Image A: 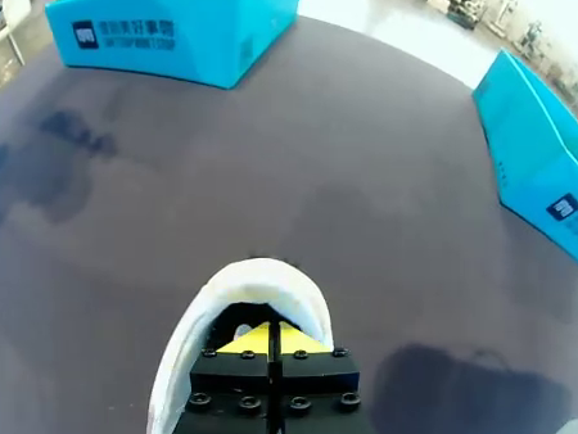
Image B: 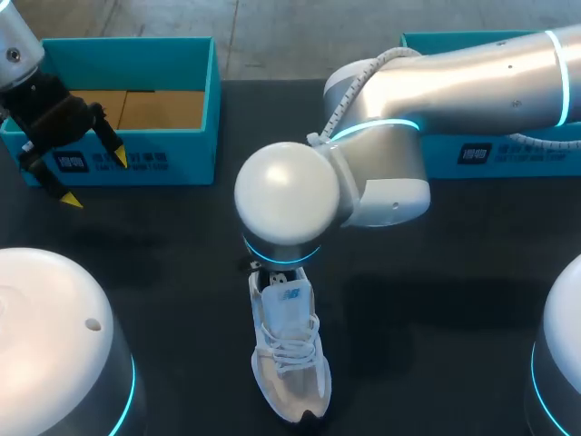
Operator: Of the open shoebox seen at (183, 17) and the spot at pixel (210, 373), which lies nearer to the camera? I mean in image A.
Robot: spot at pixel (210, 373)
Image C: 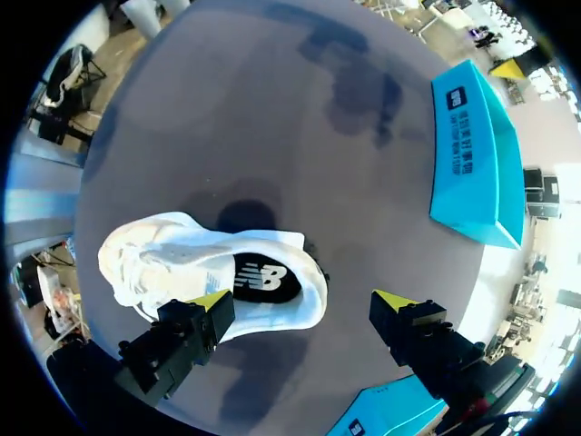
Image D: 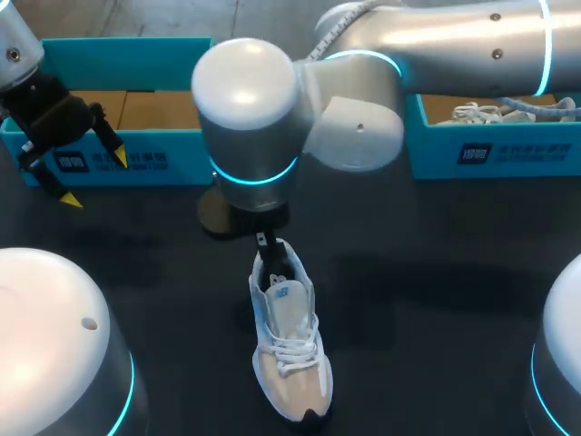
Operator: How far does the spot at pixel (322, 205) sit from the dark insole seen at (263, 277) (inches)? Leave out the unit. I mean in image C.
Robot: 4.7
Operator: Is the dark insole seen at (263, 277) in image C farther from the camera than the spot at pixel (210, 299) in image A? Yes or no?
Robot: Yes.
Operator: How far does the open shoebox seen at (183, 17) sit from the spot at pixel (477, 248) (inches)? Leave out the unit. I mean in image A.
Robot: 17.1
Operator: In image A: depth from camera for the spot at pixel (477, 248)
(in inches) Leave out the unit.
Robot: 10.6
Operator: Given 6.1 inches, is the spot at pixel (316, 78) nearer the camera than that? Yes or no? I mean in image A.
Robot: No.
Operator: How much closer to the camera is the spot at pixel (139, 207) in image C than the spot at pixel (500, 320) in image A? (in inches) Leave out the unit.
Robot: 1.6
